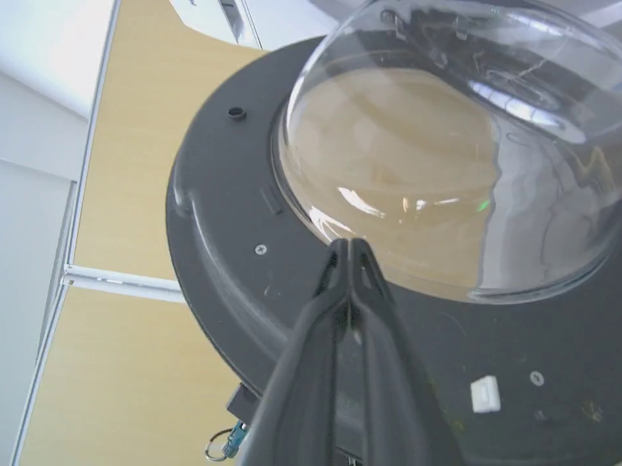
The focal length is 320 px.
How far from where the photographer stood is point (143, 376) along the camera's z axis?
796mm

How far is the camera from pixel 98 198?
868 millimetres

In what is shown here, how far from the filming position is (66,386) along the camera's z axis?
2.647 feet

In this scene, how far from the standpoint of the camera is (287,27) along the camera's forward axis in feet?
1.546

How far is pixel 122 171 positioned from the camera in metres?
0.872

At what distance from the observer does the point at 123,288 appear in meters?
0.831

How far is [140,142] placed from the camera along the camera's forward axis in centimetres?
87.7

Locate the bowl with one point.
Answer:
(468, 162)
